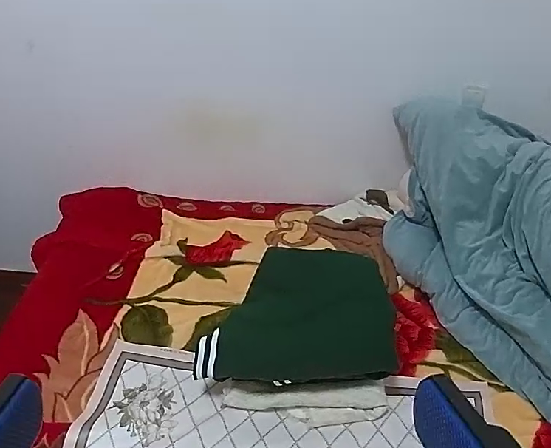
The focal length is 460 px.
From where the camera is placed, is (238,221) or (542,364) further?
(238,221)

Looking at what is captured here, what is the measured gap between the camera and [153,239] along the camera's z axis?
1.36 meters

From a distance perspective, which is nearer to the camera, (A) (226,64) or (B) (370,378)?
(B) (370,378)

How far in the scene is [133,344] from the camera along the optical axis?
3.291 ft

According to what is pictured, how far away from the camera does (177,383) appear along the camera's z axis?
915mm

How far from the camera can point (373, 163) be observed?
1485 mm

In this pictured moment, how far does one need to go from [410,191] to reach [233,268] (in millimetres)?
570

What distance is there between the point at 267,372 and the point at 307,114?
0.85 meters

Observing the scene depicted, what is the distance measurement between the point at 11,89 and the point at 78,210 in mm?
492

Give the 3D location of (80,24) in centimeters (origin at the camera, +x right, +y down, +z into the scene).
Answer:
(-57.9, -62.4, 121.0)

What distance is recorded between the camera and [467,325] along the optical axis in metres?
1.06

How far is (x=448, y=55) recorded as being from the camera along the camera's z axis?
1.26 metres

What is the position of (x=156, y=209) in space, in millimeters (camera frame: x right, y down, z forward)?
(-396, -50, 1494)

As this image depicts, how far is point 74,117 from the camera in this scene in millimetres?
1383

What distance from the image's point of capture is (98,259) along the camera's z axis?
124.5 cm

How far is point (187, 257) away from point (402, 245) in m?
0.62

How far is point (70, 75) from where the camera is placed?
4.266ft

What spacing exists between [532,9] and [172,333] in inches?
55.46

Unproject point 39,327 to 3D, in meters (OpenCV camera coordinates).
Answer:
(-0.574, 0.251, 0.989)

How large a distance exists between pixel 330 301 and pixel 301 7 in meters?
0.83
